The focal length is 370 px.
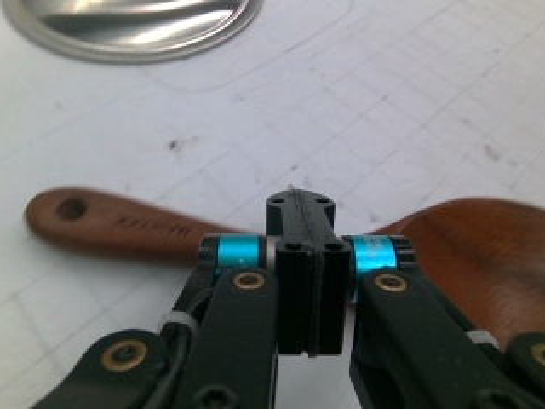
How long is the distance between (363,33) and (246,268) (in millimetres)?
193

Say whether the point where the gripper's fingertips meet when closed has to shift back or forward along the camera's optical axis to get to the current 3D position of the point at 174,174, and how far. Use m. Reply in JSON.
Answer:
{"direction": "forward", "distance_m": 0.038}

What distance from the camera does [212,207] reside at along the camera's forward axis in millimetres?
146

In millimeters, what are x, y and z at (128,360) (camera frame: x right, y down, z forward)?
(-20, 22, 51)

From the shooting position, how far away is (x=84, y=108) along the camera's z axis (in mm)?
165

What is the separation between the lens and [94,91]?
0.17m

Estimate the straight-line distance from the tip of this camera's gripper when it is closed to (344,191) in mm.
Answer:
50

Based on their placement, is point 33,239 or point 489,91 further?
point 489,91

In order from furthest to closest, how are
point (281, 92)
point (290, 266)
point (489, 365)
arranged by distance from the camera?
point (281, 92)
point (290, 266)
point (489, 365)

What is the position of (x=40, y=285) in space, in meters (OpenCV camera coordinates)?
(-0.079, 0.028, 0.123)

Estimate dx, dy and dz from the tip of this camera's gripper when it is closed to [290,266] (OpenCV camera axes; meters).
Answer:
(-0.002, 0.005, -0.042)

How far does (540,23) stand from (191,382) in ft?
0.99

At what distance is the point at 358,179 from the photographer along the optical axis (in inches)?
6.31

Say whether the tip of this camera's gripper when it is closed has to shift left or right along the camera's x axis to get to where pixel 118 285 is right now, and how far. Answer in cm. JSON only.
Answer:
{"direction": "left", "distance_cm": 5.9}

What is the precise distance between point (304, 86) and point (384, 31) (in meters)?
0.07

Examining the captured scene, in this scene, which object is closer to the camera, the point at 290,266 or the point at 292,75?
the point at 290,266

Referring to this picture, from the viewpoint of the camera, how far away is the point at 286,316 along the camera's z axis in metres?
0.07

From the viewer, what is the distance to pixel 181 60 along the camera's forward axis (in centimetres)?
18.8

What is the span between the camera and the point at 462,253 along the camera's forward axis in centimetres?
13.3

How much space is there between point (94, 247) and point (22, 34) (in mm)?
138

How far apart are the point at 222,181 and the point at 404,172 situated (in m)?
0.08

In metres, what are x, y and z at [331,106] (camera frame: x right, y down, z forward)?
(0.029, -0.048, 0.182)

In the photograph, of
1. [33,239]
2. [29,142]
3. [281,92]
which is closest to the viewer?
[33,239]

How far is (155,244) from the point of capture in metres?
0.12

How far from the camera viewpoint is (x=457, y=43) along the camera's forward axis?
0.22 metres

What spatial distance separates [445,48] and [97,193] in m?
0.20

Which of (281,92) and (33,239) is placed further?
(281,92)
